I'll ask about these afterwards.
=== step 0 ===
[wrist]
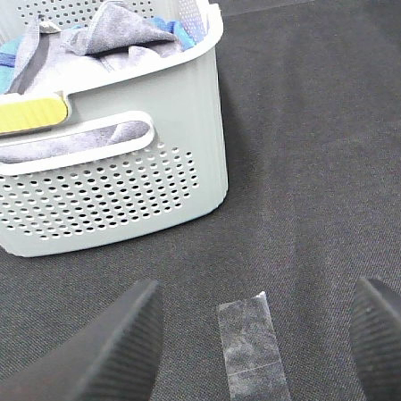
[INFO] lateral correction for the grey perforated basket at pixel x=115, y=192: left
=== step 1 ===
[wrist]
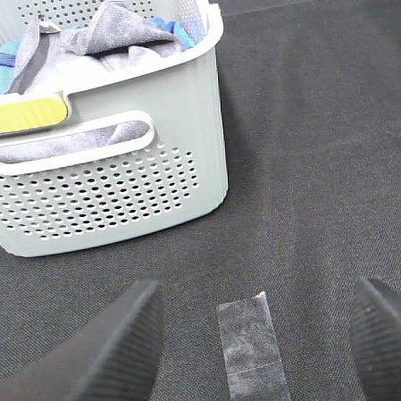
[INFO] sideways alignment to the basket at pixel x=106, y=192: 121 millimetres to the left
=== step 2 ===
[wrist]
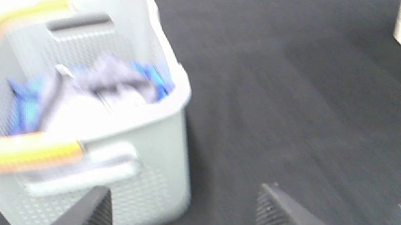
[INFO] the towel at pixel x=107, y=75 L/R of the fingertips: left
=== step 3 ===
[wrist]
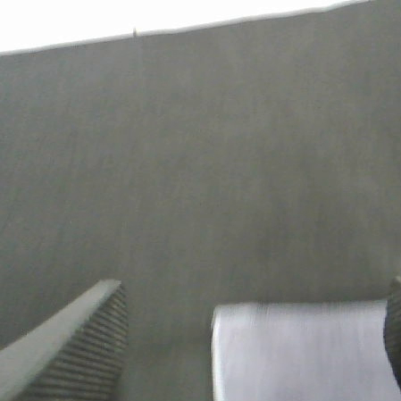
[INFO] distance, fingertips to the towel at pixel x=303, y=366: 264 millimetres
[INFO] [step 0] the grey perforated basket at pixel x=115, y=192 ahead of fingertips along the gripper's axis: 251 millimetres
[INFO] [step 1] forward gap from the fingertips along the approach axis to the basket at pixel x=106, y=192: 247 millimetres
